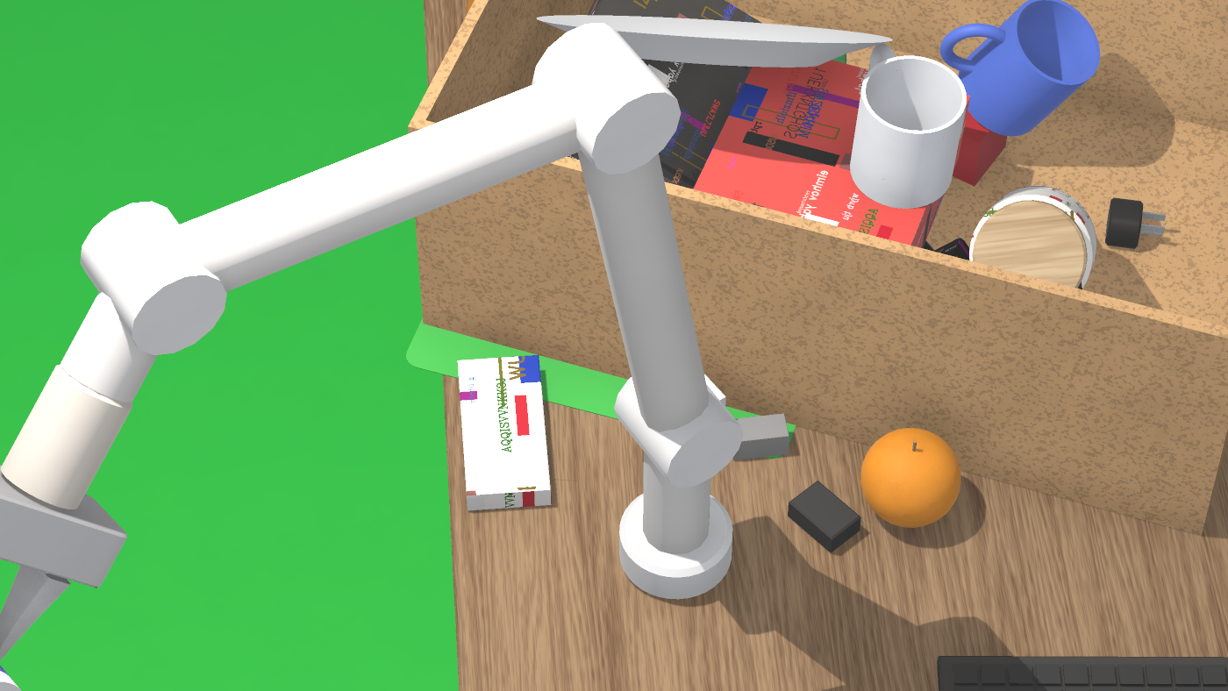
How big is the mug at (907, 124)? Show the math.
Real size ~ 10.9 cm
Edges: (892, 206), (921, 57)
Size in the image = sqrt((921 - 892)**2 + (206 - 57)**2) = 152 px
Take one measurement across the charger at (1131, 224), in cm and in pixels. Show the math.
Real size ~ 4.5 cm
Edges: (1107, 221), (1164, 228)
Size in the image = sqrt((1164 - 1107)**2 + (228 - 221)**2) = 57 px
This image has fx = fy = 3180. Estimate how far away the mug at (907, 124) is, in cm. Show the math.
Depth = focal length * real size / size in the image = 3180 * 10.9 / 152 = 228.0 cm
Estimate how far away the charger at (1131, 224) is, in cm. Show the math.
Depth = focal length * real size / size in the image = 3180 * 4.5 / 57 = 251.1 cm
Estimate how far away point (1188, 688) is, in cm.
218.7
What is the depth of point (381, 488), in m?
3.154
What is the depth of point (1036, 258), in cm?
227.0
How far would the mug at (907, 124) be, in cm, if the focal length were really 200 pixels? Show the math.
Depth = focal length * real size / size in the image = 200 * 10.9 / 152 = 14.3 cm
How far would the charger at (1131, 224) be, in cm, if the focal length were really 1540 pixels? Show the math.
Depth = focal length * real size / size in the image = 1540 * 4.5 / 57 = 121.6 cm
